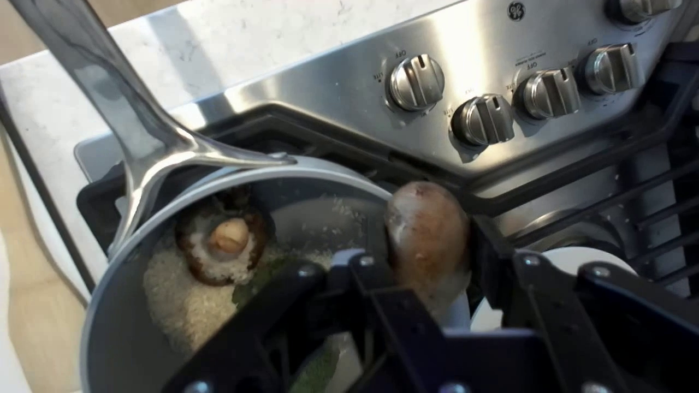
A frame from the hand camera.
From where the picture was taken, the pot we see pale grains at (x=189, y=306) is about 281 millimeters away.
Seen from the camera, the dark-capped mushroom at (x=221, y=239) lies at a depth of 245 millimeters.
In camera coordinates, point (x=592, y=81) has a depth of 353 millimeters.
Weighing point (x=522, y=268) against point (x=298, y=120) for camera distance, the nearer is point (x=522, y=268).
